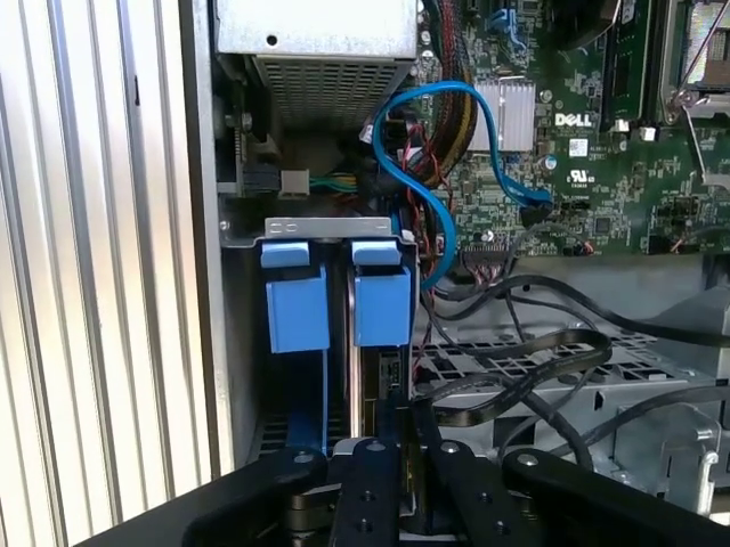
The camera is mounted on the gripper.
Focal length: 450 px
* **the point at column 519, row 117 depth value:** 28.8 cm
* **distance camera to the disk near column 381, row 305:** 16.5 cm
* **camera depth of the point at column 122, row 176:** 28.4 cm
* **farther item, the point at column 19, row 152 vs the point at column 326, row 276:** the point at column 19, row 152
* **the point at column 121, row 60 distance to camera:** 27.4 cm
* **the point at column 689, row 194 depth:** 32.2 cm
* **the point at column 188, row 296 range from camera:** 30.1 cm
